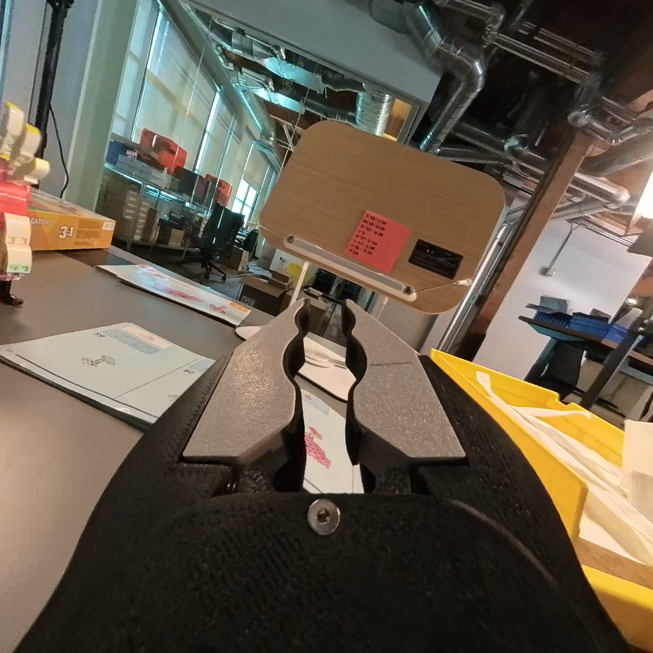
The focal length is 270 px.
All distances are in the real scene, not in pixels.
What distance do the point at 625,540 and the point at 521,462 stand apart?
24.3 centimetres

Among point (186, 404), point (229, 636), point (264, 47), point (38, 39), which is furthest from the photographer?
point (264, 47)

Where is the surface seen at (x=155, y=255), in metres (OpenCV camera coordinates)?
(-2.376, -0.989, 3.802)

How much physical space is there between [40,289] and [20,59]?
3.630 metres

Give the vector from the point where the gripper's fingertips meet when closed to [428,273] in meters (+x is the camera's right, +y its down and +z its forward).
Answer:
(0.151, -0.065, 0.252)

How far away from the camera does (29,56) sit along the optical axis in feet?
7.519

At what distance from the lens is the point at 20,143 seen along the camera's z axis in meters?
0.214

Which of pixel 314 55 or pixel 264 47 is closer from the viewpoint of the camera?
pixel 314 55

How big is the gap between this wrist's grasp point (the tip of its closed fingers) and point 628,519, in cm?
27.3

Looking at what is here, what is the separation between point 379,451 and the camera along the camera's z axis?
0.068 m

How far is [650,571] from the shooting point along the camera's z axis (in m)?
0.176

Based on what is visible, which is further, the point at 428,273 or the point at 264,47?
the point at 264,47

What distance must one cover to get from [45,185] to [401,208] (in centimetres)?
361.2

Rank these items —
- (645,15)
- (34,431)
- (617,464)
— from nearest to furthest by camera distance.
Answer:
1. (34,431)
2. (617,464)
3. (645,15)

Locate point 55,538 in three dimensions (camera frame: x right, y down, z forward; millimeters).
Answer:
(-119, 93, 121)

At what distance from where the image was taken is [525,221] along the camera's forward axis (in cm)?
255.3

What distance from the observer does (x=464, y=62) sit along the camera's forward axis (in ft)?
7.000

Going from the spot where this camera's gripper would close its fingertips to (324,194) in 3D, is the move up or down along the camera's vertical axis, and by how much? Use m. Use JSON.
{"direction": "up", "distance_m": 0.198}

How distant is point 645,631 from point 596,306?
6.110 metres

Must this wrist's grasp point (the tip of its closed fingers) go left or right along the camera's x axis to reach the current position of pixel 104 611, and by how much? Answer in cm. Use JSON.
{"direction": "left", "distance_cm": 3.2}

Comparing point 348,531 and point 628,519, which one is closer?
point 348,531

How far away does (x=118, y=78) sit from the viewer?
266.2 cm

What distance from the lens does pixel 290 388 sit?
0.082 metres

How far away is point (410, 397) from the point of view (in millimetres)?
79

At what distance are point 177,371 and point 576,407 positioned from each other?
1.699 feet

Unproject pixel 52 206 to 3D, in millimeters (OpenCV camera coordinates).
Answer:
(-435, -190, 435)

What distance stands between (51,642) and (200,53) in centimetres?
578.3
